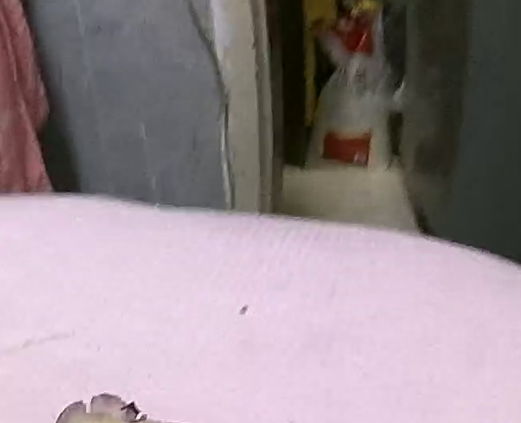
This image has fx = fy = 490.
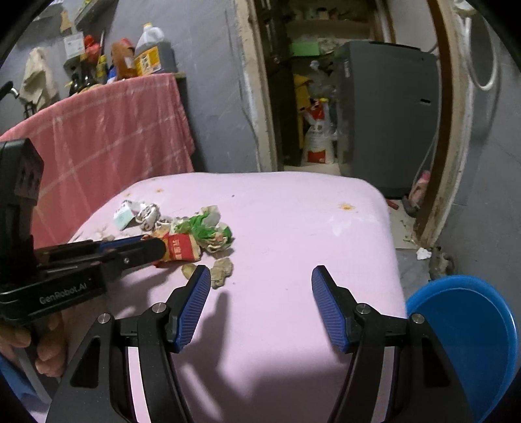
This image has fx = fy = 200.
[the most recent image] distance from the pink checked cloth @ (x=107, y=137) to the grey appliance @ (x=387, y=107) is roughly 104.9 centimetres
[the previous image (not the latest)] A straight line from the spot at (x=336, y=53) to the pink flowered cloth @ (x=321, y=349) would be 135.8 centimetres long.
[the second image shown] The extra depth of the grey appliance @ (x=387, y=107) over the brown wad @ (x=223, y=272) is 52.9 centimetres.
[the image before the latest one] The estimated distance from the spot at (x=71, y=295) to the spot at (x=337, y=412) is 11.7 centimetres.
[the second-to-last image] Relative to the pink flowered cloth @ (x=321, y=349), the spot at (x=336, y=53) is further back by 123.5 centimetres.
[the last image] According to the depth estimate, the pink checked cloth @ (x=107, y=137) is 31.6 centimetres from the camera.
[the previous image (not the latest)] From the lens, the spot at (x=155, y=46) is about 55.7 centimetres away.
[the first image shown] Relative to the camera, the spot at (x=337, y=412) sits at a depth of 14.3 centimetres.
